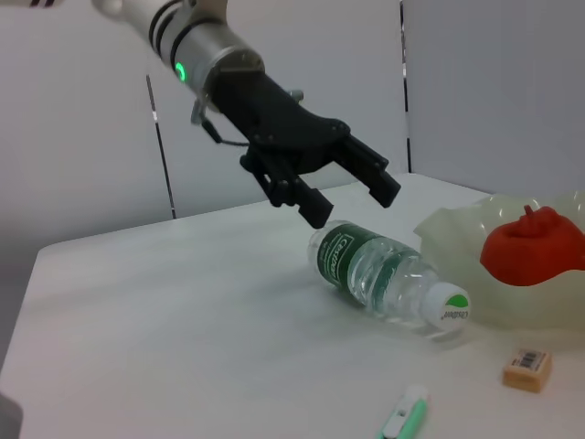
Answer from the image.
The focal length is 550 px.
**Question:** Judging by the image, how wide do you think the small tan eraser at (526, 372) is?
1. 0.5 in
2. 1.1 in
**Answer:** 2

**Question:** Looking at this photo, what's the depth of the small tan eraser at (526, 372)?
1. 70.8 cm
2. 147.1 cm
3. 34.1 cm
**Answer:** 3

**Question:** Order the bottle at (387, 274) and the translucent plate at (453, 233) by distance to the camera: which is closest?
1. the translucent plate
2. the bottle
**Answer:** 2

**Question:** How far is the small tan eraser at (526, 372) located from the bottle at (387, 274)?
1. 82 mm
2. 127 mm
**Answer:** 2

